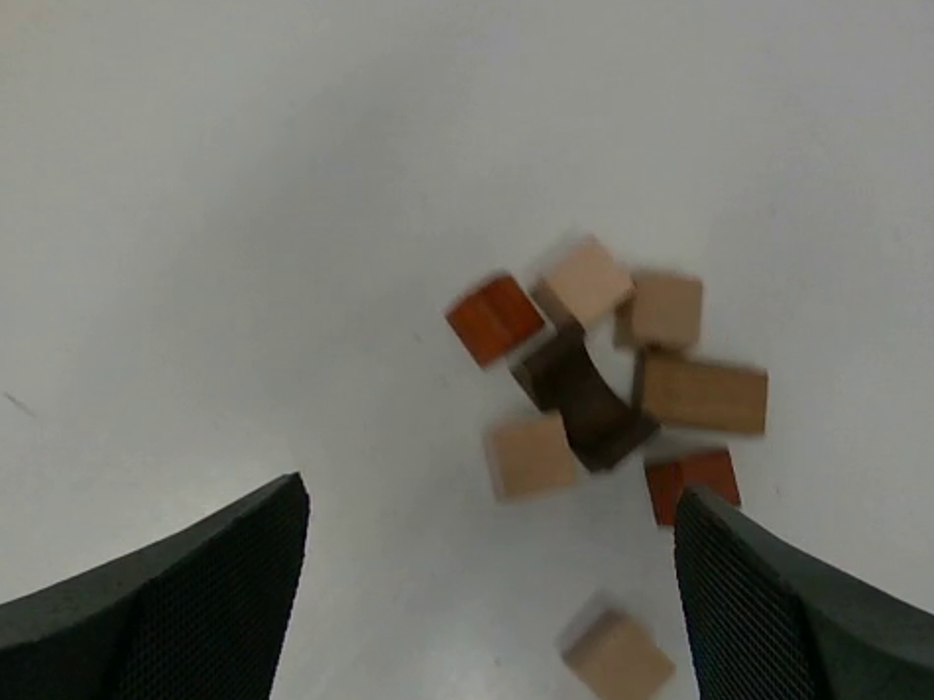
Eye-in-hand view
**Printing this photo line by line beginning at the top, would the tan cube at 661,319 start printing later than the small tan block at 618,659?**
no

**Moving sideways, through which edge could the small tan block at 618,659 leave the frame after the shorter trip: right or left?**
right

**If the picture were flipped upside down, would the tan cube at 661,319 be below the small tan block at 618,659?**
yes

